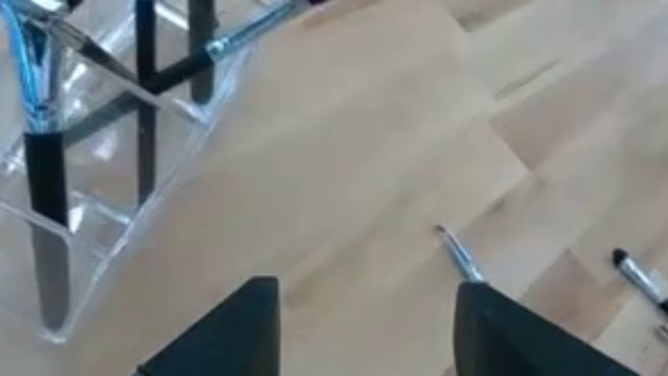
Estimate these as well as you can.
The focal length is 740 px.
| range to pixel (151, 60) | 27.7 cm |
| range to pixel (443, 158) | 40.0 cm |
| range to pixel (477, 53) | 46.3 cm |
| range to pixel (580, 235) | 41.9 cm |
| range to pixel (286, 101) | 36.9 cm |
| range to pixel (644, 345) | 39.5 cm |
